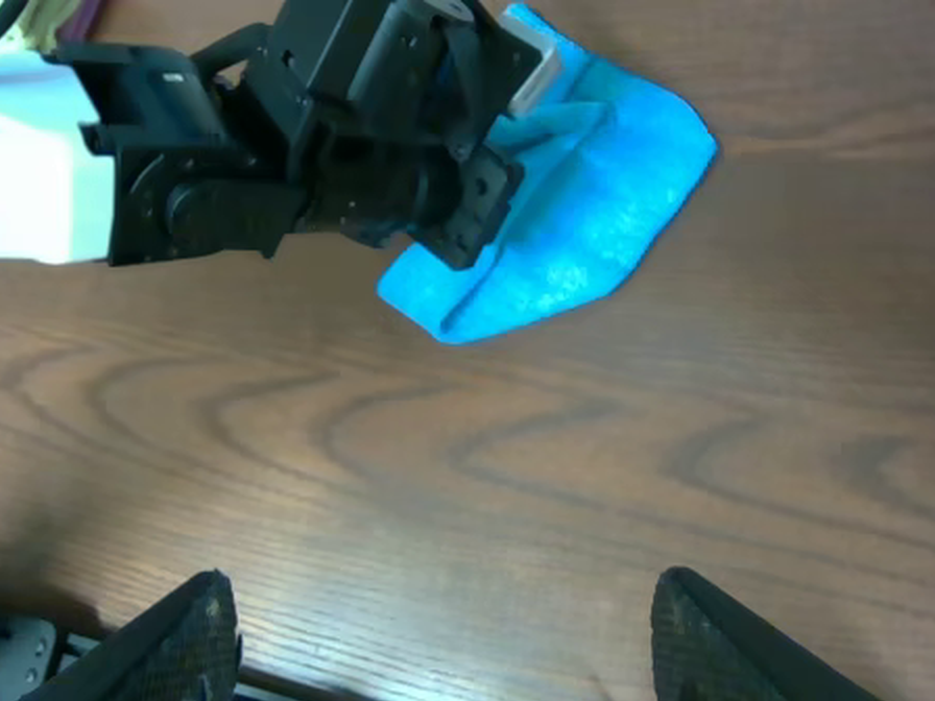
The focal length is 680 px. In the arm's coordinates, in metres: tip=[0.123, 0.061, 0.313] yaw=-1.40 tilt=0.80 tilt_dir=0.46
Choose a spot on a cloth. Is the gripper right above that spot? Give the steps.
Cloth: at (614, 147)
Going straight down, the gripper lands at: (595, 611)
Offset right in the picture ≈ 0.034 m
Offset up in the picture ≈ 0.303 m
Picture right, in the arm's axes = (cos(yaw), sin(yaw)) = (cos(-1.40), sin(-1.40)) = (0.170, -0.985)
Picture up, in the arm's axes = (-sin(yaw), cos(yaw)) = (0.985, 0.170)
Move = offset right × picture right + offset up × picture up = 0.034 × (0.170, -0.985) + 0.303 × (0.985, 0.170) = (0.304, 0.018) m
New position = tip + move = (0.123, 0.061) + (0.304, 0.018) = (0.427, 0.079) m
Length of the move = √(0.304² + 0.018²) = 0.305 m
Lined up (within 0.02 m)? 0.305 ≥ 0.02, so no
